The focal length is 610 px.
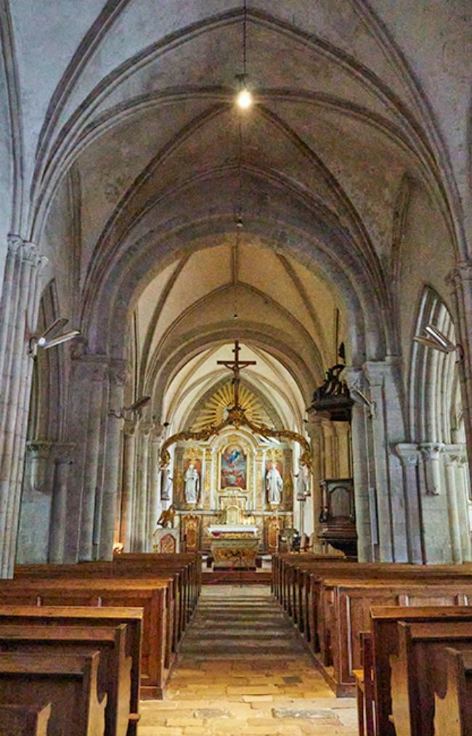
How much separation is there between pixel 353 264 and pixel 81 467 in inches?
276

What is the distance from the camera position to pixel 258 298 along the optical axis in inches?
761

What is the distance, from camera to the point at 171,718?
4637mm

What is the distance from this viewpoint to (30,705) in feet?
6.00

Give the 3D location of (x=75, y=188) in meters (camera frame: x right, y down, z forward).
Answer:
(-3.03, -3.40, 11.50)

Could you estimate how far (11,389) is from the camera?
7754 millimetres

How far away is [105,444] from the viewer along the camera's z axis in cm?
1243

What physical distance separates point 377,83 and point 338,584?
746cm

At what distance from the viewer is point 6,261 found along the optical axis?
8.12 metres

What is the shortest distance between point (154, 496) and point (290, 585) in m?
10.6

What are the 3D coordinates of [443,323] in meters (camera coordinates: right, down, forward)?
(4.12, -0.88, 12.08)

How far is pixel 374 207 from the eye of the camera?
40.4ft

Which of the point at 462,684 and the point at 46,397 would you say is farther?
the point at 46,397

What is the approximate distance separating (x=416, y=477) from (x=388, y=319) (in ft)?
10.8

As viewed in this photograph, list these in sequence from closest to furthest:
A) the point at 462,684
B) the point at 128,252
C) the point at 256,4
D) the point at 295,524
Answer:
the point at 462,684 < the point at 256,4 < the point at 128,252 < the point at 295,524

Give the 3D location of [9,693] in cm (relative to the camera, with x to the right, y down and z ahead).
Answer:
(-86, 124, 231)

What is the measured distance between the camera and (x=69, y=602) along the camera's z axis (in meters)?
5.04

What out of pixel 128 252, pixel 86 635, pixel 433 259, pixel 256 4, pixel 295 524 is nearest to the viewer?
pixel 86 635

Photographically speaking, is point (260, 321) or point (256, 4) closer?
point (256, 4)

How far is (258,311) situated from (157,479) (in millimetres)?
6585

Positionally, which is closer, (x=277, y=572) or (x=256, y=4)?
(x=256, y=4)

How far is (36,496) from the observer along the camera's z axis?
37.8 ft

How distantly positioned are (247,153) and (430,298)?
4856mm
